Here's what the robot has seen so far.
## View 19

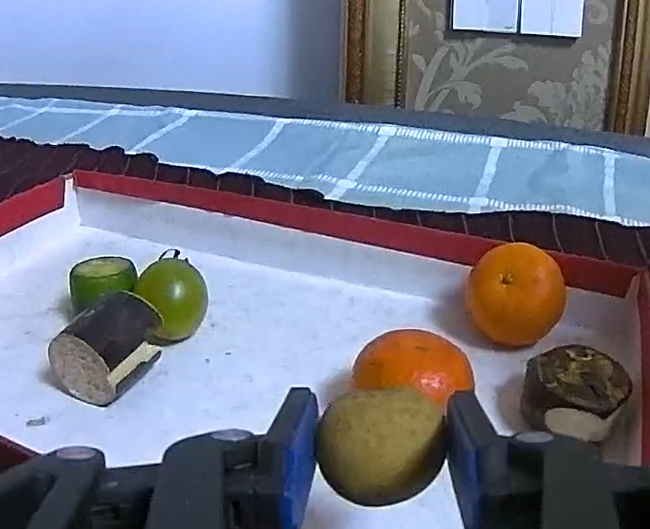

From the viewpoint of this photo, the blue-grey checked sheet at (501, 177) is 49.1 cm away.
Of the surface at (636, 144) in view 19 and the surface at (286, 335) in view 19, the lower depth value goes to the surface at (286, 335) in view 19.
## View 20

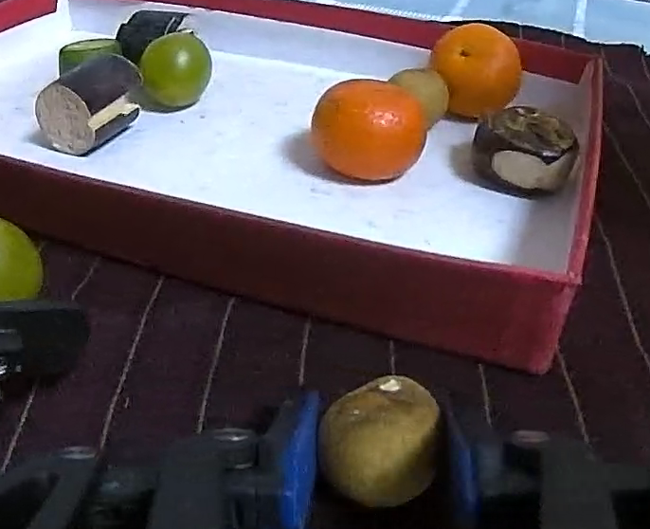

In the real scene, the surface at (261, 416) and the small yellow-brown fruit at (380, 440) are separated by 5.5 cm, point to point.
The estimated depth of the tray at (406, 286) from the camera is 18.2 cm.
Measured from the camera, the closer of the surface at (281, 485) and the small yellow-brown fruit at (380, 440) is the surface at (281, 485).
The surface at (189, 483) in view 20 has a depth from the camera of 8.4 cm.
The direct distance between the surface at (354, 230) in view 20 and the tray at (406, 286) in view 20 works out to 6.1 cm.
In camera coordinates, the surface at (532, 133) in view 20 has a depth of 25.3 cm.
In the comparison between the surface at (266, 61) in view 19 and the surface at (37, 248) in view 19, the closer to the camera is the surface at (37, 248) in view 19.
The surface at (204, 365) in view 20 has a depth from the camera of 19.0 cm.
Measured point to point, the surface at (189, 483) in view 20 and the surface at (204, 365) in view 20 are 10.8 cm apart.
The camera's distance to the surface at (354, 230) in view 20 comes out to 23.9 cm.
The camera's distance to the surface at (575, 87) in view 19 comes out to 87.5 cm.
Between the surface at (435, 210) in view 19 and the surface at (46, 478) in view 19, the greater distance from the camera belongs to the surface at (435, 210) in view 19.
